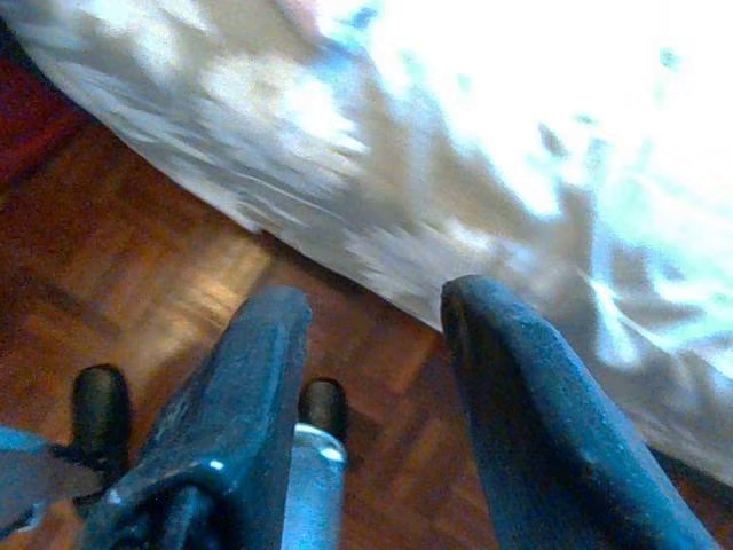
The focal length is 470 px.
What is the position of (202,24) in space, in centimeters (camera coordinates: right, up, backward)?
(-9.2, 14.3, -26.5)

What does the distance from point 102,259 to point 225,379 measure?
2.249 feet

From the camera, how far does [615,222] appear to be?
0.255 metres

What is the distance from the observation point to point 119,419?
609mm

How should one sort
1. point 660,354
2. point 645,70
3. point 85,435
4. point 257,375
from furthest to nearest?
point 85,435 > point 660,354 > point 645,70 > point 257,375

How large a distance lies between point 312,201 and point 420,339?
362mm

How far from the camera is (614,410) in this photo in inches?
2.37

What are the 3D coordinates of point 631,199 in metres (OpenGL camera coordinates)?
(0.150, 0.039, -0.251)

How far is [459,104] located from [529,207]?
0.232 feet

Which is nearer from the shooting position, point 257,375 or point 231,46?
point 257,375

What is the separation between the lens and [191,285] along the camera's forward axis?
653 mm

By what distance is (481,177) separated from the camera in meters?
0.263

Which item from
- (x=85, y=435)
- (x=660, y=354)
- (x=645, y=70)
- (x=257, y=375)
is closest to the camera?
(x=257, y=375)

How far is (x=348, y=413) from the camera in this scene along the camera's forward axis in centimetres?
65.5

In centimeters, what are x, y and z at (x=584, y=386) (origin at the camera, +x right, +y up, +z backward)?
(3.0, -1.6, -6.1)

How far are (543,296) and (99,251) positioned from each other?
0.609 metres

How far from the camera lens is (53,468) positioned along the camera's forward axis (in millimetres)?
456

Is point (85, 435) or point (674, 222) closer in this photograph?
point (674, 222)

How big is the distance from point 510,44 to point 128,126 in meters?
0.353

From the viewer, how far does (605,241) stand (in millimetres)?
259

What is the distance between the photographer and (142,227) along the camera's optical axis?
0.656m

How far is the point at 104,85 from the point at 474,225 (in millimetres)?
316

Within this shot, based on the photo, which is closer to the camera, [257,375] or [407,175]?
[257,375]
